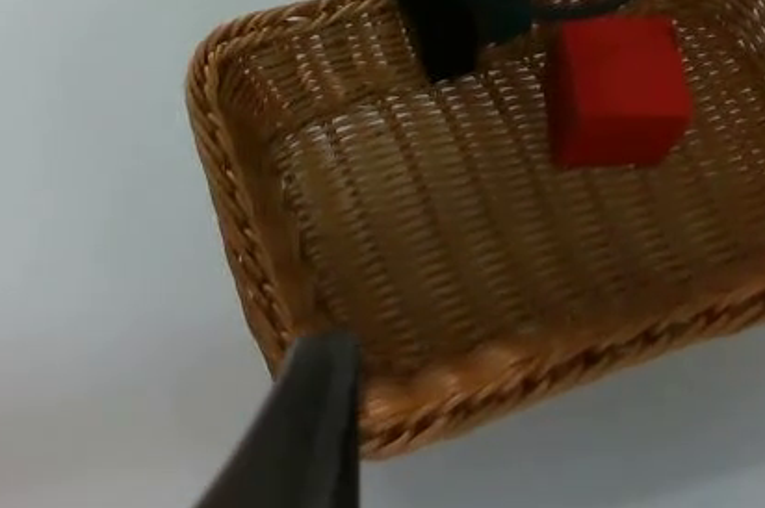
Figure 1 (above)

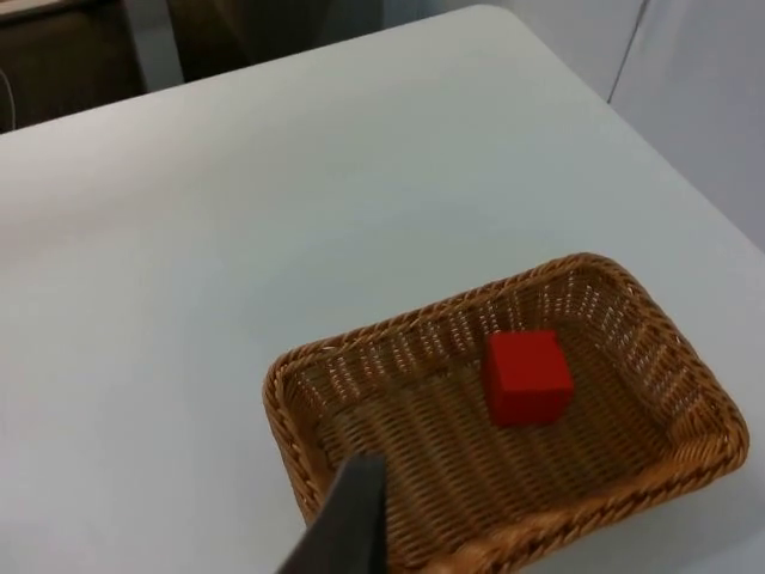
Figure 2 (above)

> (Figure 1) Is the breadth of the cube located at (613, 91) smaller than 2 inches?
no
